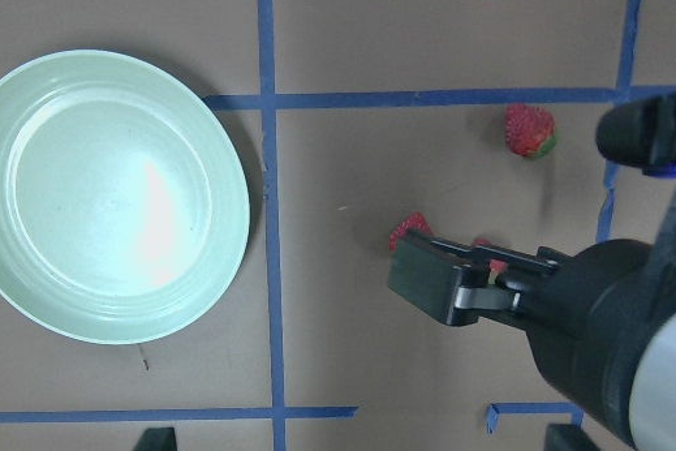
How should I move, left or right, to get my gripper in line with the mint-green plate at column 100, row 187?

Pretty sure it's left.

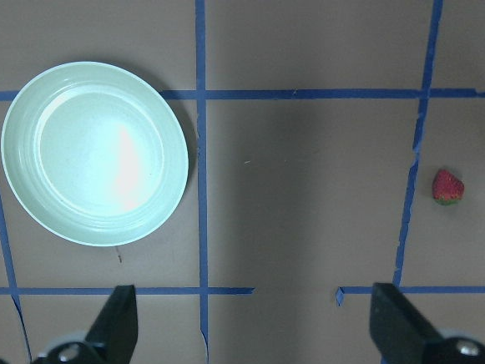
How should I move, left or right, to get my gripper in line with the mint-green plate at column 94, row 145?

Pretty sure it's left.

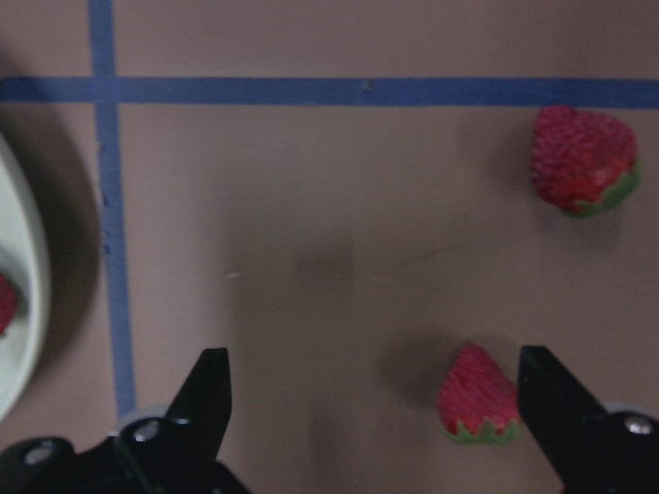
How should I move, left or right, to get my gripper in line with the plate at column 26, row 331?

Pretty sure it's left.

